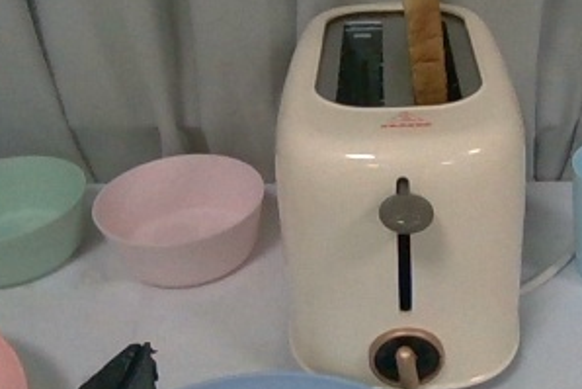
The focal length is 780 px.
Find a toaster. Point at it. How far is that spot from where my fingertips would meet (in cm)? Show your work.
Where the fingertips would meet: pixel (438, 348), depth: about 10.0 cm
Toaster: pixel (401, 194), depth: about 35.9 cm
Forward = object depth - fingertip depth = 35.9 - 10.0 = 25.9 cm
Right of the fingertips: about 0.3 cm
Down from the fingertips: about -1.3 cm
Straight-line distance = sqrt(forward^2 + right^2 + down^2) = sqrt(25.9^2 + 0.3^2 + (-1.3)^2) = 25.9 cm
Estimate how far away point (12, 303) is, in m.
0.521
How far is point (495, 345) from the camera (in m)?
0.424
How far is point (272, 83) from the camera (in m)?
0.581
